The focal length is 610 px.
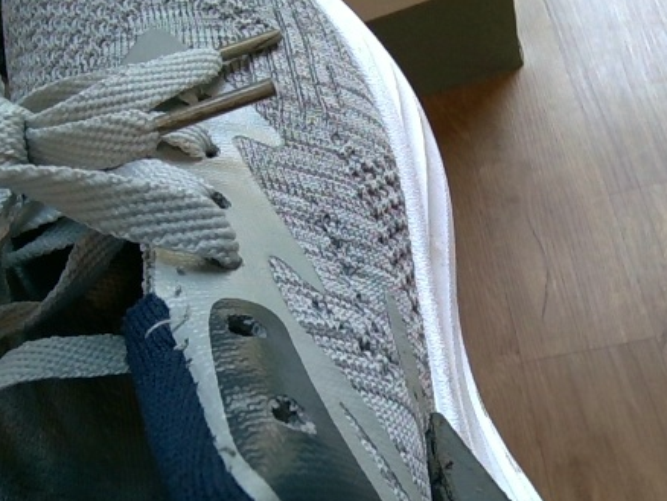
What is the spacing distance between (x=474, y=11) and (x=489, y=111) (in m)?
0.117

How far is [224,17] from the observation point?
132 mm

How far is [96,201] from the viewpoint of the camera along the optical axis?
0.079m

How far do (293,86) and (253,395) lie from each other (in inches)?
2.91

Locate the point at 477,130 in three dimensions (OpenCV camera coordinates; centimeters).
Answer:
(15.6, -12.9, 65.9)

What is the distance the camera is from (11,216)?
0.334 ft

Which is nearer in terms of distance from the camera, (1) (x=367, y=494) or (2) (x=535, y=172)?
(1) (x=367, y=494)

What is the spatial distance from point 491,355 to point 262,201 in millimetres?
491

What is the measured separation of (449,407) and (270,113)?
0.213ft

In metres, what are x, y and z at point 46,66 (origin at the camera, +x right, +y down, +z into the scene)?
(-0.063, -0.040, 0.139)

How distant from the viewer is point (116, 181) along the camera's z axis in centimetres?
7.8

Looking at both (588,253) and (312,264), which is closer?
(312,264)

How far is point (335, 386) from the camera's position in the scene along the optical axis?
0.075 meters

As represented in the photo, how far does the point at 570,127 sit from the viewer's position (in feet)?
2.035

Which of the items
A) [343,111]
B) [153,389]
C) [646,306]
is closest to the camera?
[153,389]

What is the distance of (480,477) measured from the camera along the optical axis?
0.246ft

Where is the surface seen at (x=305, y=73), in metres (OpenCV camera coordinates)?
(-0.005, -0.035, 0.125)

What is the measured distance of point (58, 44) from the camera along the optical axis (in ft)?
0.458

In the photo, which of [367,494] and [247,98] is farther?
[247,98]

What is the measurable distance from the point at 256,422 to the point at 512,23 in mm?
615

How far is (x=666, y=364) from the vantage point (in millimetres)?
493

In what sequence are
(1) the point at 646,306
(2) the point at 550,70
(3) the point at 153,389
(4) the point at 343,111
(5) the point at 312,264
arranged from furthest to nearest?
(2) the point at 550,70 > (1) the point at 646,306 > (4) the point at 343,111 > (5) the point at 312,264 > (3) the point at 153,389

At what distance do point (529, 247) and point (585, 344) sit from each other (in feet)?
0.359
